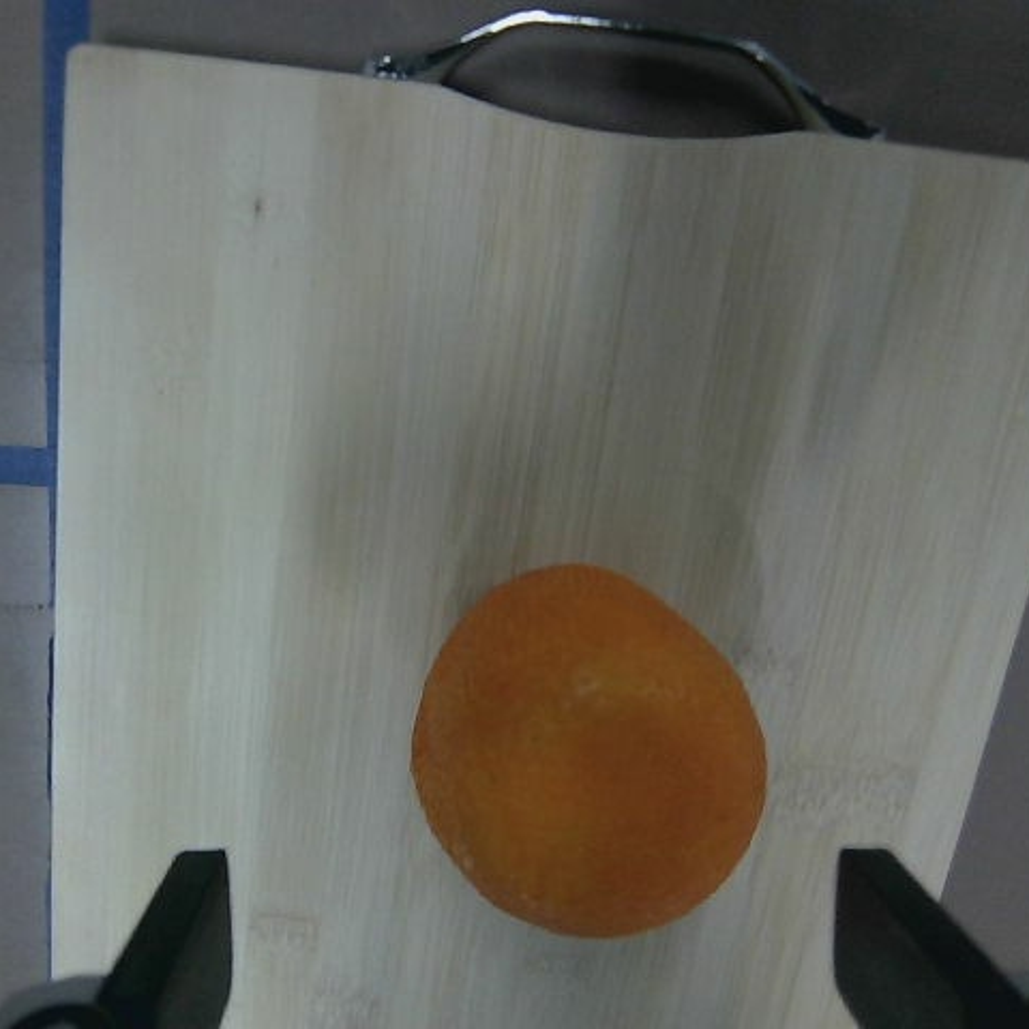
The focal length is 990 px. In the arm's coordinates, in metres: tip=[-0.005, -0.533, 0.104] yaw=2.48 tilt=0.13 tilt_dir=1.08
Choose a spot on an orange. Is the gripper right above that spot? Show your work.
Orange: at (586, 749)
Where the gripper would land: (511, 792)
Gap right in the picture ≈ 0.014 m
Gap up in the picture ≈ 0.008 m
Picture right, in the arm's axes = (cos(yaw), sin(yaw)) = (cos(2.48), sin(2.48)) = (-0.789, 0.614)
Picture up, in the arm's axes = (-sin(yaw), cos(yaw)) = (-0.614, -0.789)
Move = gap right × picture right + gap up × picture up = 0.014 × (-0.789, 0.614) + 0.008 × (-0.614, -0.789) = (-0.016, 0.002) m
New position = tip + move = (-0.005, -0.533) + (-0.016, 0.002) = (-0.021, -0.531) m
Length of the move = √((-0.016)² + 0.002²) = 0.016 m
Lined up (within 0.02 m)? 0.016 < 0.02, so yes
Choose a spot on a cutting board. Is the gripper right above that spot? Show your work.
Cutting board: at (292, 429)
Where the gripper would land: (511, 792)
Gap right in the picture ≈ -0.047 m
Gap up in the picture ≈ 0.059 m
Picture right, in the arm's axes = (cos(yaw), sin(yaw)) = (cos(2.48), sin(2.48)) = (-0.789, 0.614)
Picture up, in the arm's axes = (-sin(yaw), cos(yaw)) = (-0.614, -0.789)
Move = gap right × picture right + gap up × picture up = -0.047 × (-0.789, 0.614) + 0.059 × (-0.614, -0.789) = (0.001, -0.075) m
New position = tip + move = (-0.005, -0.533) + (0.001, -0.075) = (-0.004, -0.608) m
Length of the move = √(0.001² + (-0.075)²) = 0.075 m
Lined up (within 0.02 m)? 0.075 ≥ 0.02, so no
